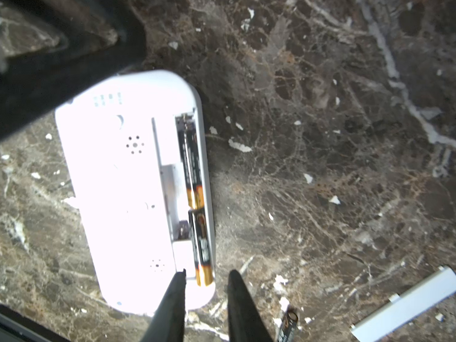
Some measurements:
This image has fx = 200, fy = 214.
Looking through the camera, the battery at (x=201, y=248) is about 12.0 centimetres away.
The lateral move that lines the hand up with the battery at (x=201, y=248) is 0.2 centimetres to the left.
